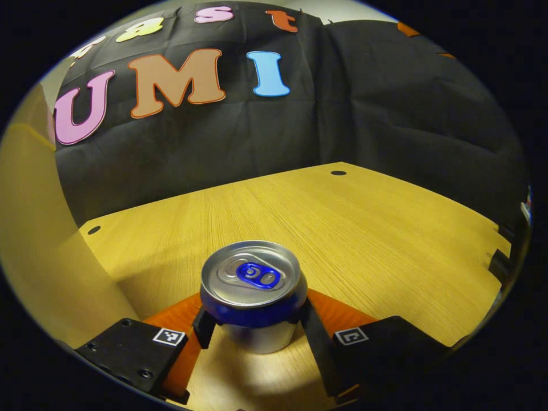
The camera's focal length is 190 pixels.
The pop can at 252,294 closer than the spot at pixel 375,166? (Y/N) Y
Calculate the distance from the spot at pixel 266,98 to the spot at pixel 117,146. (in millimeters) About 547 mm.
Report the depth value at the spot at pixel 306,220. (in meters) I'd say 0.334 m.
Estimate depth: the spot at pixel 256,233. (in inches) The spot at pixel 256,233 sits about 12.1 in away.
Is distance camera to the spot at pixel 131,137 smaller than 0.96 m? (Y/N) Y
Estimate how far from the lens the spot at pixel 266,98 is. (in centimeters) That's 54.1 cm.
